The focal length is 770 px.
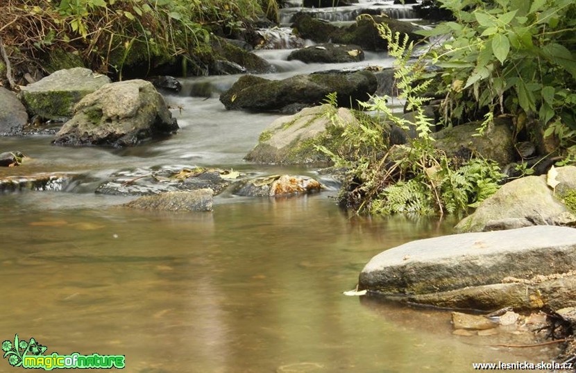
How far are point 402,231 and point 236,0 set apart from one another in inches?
485

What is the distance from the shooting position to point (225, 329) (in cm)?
309

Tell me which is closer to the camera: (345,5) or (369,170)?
(369,170)

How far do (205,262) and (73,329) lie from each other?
1.19 meters

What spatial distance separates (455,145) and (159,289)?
329cm

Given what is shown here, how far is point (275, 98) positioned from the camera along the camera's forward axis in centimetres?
1212

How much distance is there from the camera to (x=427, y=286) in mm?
3320

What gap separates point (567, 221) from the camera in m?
4.29

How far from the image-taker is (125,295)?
358 cm

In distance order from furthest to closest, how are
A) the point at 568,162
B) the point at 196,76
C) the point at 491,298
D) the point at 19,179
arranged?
the point at 196,76
the point at 19,179
the point at 568,162
the point at 491,298

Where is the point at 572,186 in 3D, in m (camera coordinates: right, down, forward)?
(1.68, 0.00, 4.54)

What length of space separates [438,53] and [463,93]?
46 cm

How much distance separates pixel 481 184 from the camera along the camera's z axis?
5500mm

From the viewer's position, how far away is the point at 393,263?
11.3 feet

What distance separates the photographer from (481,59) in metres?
5.09

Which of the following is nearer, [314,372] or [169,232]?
[314,372]

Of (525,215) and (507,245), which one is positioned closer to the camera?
(507,245)

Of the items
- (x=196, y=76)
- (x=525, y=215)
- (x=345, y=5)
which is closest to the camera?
(x=525, y=215)

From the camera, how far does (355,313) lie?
3271mm

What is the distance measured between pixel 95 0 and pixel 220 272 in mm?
9641

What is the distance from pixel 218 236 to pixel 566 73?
283 cm

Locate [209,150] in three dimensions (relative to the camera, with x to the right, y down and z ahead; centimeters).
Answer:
(-99, -46, 966)

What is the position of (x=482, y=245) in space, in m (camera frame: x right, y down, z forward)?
(0.85, 0.26, 3.34)
